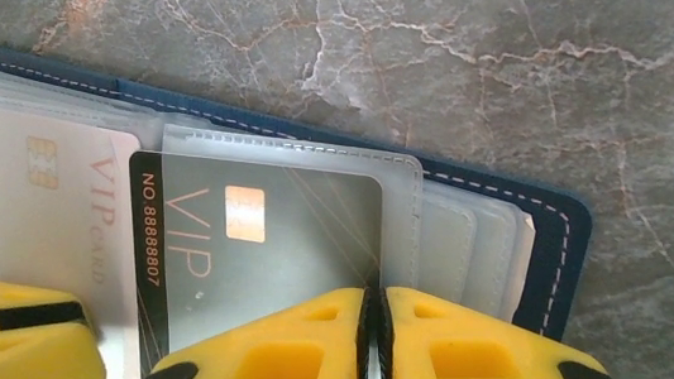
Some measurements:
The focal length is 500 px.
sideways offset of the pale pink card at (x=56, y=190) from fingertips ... left: 3 inches
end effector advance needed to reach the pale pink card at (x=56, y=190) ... 1 inch
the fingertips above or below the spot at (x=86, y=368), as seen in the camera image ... above
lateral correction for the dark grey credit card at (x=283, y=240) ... left
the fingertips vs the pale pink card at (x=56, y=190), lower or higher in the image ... lower
